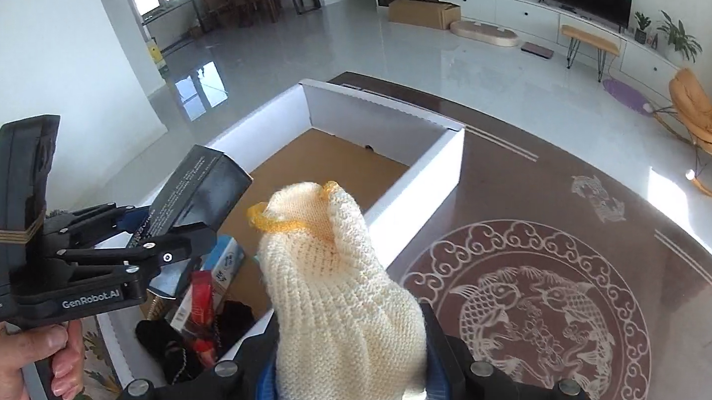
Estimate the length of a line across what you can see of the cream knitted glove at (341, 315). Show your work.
Real span ≈ 4.9 cm
Opposite edges: (278, 324), (419, 306)
Span in the image = √((419 − 278)² + (324 − 306)²) = 142 px
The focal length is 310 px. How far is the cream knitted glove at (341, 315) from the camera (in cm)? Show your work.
Depth = focal length × real span / span in the image = 310 × 4.9 / 142 = 10.7 cm
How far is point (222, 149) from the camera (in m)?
0.457
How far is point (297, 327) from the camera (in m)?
0.097
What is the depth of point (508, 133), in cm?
48.7
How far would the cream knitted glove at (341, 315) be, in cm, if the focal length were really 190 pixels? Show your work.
Depth = focal length × real span / span in the image = 190 × 4.9 / 142 = 6.6 cm
